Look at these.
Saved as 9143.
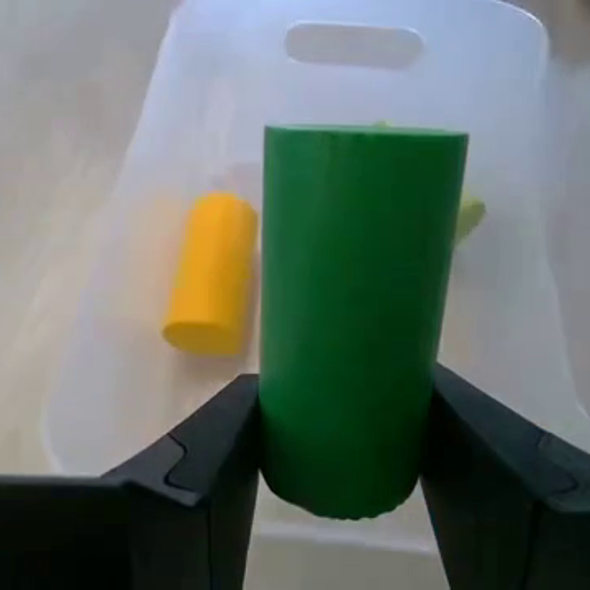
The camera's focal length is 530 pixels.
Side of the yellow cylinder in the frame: left.
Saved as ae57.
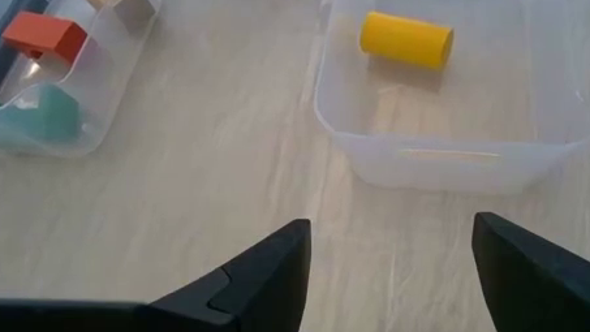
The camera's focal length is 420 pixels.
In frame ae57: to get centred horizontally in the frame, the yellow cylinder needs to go left.
